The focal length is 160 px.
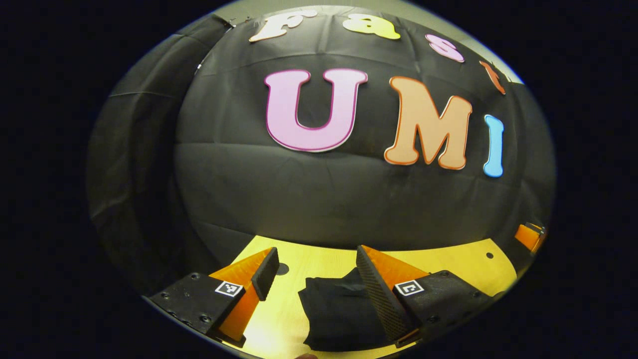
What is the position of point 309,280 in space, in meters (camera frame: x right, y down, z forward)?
(-0.026, 0.304, 0.348)

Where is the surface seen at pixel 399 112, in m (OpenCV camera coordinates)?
(0.228, -0.219, 0.366)

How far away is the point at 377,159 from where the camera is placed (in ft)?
1.42

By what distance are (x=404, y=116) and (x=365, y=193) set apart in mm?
285

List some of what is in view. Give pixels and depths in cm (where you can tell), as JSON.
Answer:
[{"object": "light wooden table", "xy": [309, 267], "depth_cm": 40.8}, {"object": "black garment", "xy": [339, 314]}]

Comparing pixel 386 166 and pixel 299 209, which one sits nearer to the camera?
pixel 386 166

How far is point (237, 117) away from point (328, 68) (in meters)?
0.36

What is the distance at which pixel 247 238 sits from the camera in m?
0.53

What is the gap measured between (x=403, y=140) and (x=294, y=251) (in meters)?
0.52

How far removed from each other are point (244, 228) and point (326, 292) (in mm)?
390

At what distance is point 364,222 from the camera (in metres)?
0.48

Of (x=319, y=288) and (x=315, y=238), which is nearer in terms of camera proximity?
(x=319, y=288)

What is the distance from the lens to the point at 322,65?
1.239ft

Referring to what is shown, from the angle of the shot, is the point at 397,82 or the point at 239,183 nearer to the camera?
the point at 397,82

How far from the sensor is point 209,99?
1.454 ft

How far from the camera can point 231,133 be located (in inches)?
18.19

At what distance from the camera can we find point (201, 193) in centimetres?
50.3

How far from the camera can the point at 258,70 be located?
1.358 feet
